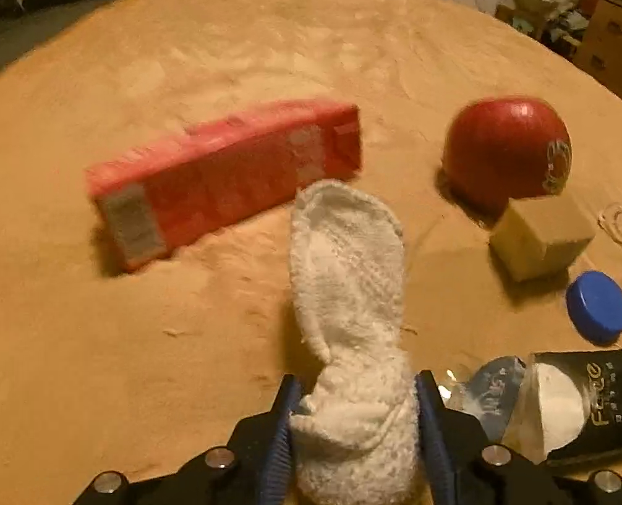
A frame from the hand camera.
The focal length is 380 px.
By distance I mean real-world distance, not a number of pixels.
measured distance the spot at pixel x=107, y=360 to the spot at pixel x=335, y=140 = 144 mm
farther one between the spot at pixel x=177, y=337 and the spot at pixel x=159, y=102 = the spot at pixel x=159, y=102
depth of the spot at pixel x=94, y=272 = 155 mm
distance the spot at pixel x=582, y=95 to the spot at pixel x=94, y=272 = 659 mm
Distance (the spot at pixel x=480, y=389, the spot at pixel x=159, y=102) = 295 mm
